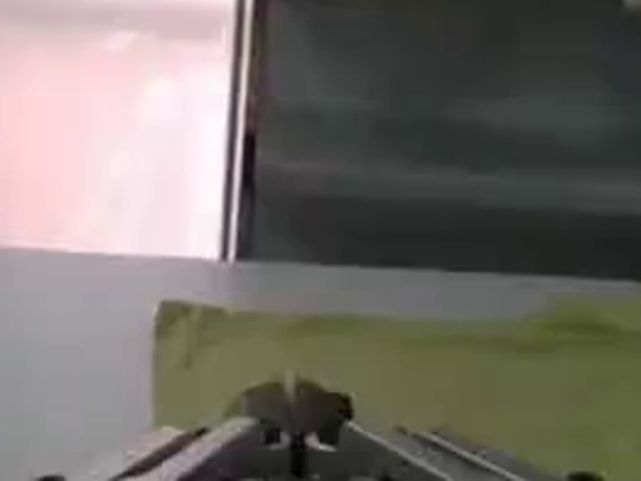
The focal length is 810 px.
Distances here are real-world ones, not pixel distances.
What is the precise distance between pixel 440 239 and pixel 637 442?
1.143 metres

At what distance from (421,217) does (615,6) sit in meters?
0.515

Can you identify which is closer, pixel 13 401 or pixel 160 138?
pixel 13 401

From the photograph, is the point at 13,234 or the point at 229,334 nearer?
the point at 229,334

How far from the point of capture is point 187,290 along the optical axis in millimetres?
563

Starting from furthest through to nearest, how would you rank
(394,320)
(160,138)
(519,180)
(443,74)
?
(160,138) → (443,74) → (519,180) → (394,320)

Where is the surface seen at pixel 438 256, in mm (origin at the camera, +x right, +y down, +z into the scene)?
(221, 29, 1589)

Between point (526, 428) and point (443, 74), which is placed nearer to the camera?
point (526, 428)

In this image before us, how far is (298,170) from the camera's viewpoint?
1147mm

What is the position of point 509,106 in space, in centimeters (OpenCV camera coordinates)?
(34.7, -25.1, 154.1)

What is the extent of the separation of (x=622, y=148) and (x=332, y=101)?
1.677 feet

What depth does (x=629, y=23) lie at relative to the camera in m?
1.514

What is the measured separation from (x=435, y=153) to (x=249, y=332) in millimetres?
832

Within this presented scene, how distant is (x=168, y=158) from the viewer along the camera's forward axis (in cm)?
170.6

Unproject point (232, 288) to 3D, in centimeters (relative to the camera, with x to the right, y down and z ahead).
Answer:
(-6.4, 3.4, 57.6)

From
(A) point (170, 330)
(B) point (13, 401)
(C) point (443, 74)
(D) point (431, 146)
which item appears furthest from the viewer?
(C) point (443, 74)

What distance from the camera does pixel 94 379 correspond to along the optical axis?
43.7cm

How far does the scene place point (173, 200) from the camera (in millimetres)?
1736

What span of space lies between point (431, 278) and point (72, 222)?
1281mm

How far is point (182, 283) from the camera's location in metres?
0.571

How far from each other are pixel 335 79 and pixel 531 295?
36.86 inches

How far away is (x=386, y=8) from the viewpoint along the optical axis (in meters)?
1.452

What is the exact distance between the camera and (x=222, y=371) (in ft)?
1.510
